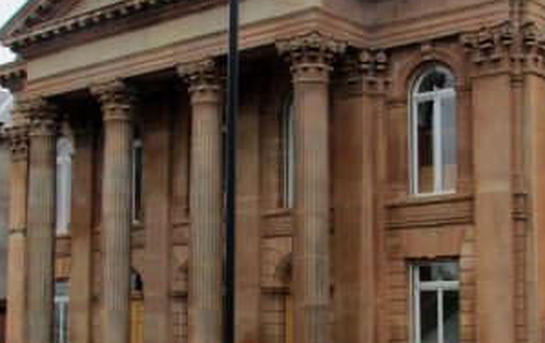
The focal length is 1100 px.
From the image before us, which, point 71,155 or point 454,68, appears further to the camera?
point 71,155

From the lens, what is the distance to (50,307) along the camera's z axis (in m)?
27.9

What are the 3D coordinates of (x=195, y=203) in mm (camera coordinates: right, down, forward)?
(-1662, 694, 23896)

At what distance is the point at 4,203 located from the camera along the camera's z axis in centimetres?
3576

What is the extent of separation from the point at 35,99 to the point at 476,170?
12486 mm

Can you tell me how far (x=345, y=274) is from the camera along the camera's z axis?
75.1 ft

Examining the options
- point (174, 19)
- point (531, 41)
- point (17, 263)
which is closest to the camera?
point (531, 41)

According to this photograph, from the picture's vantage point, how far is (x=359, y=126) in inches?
910

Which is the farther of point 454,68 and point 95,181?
point 95,181

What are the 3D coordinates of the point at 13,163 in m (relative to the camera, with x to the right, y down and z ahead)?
(-7.33, -0.23, 31.22)

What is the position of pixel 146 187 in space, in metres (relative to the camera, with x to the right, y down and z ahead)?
(-3.12, 0.39, 27.30)

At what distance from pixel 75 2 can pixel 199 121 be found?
18.9ft

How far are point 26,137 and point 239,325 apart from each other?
32.7ft

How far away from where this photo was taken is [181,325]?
26.2m

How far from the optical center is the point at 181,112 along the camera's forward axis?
27.2 m

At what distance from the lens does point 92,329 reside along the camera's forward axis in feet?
93.5

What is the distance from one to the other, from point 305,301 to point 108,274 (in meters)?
5.92

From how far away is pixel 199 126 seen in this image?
79.5 feet

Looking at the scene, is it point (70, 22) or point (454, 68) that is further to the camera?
point (70, 22)

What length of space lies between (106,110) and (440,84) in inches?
325

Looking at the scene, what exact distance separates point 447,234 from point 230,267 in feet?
32.0

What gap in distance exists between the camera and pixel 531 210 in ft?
68.6

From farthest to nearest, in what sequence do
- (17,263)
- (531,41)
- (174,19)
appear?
1. (17,263)
2. (174,19)
3. (531,41)
